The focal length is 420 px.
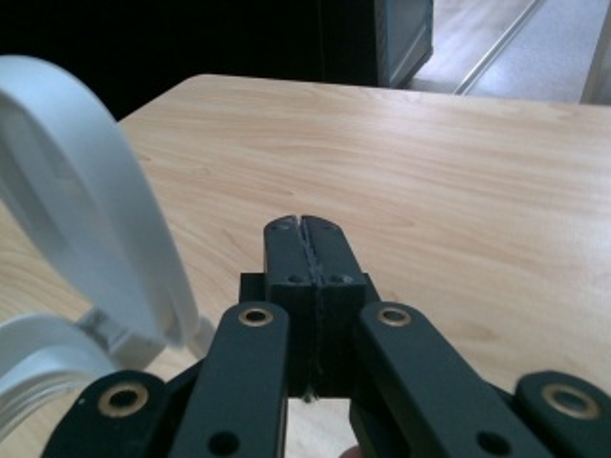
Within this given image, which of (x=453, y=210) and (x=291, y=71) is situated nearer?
(x=453, y=210)

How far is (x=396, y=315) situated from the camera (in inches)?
3.02

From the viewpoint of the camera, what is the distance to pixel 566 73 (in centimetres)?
161.6

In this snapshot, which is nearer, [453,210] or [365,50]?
[453,210]

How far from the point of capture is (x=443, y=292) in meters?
0.238

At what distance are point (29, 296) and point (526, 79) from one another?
5.907 ft

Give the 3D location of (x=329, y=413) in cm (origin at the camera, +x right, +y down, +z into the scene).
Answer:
(1.1, 8.7, 19.7)

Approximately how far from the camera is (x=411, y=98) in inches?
16.34

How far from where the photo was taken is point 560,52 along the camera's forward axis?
5.753 feet

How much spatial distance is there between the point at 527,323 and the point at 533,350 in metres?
0.015

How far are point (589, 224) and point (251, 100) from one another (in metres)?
0.350

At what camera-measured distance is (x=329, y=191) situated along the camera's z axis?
324 millimetres

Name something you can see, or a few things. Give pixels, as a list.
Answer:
- raised lid (63, 191)

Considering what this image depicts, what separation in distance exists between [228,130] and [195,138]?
1.41 inches

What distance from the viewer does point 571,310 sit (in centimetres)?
21.9

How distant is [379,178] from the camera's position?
32.6 centimetres

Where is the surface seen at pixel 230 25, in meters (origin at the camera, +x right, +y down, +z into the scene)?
(-0.179, -0.481, 0.965)

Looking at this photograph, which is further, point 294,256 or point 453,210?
point 453,210
